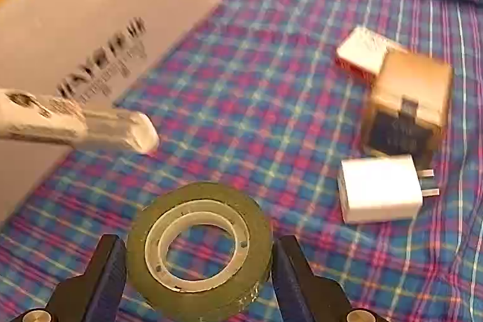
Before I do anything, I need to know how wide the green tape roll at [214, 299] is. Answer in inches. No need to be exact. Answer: 2in
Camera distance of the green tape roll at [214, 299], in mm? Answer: 105mm
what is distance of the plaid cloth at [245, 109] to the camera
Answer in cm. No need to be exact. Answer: 26cm
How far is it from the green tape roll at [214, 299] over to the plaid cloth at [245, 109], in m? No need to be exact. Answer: 0.17m
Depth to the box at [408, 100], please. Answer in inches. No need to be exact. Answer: 7in
